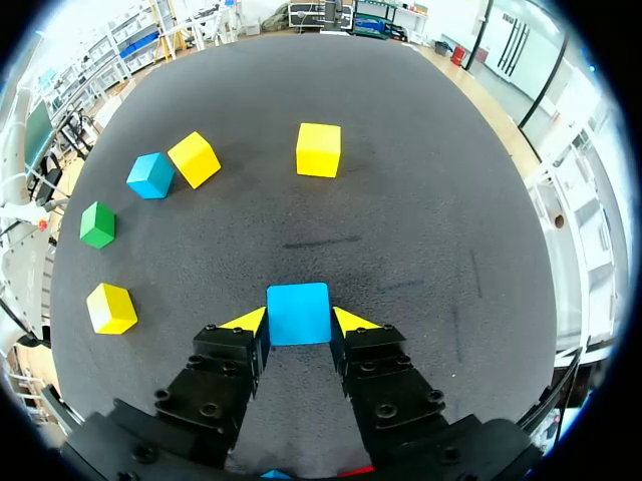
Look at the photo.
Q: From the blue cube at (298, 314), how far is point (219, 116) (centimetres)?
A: Around 21.5 centimetres, point to point.
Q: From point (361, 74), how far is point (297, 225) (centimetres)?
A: Around 25.2 centimetres, point to point.
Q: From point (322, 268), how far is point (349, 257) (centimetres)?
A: Around 2.0 centimetres, point to point.
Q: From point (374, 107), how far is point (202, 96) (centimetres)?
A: Around 22.2 centimetres, point to point.
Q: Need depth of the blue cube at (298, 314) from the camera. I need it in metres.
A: Depth: 0.097 metres.
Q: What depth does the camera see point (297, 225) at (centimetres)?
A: 14.6 centimetres from the camera.
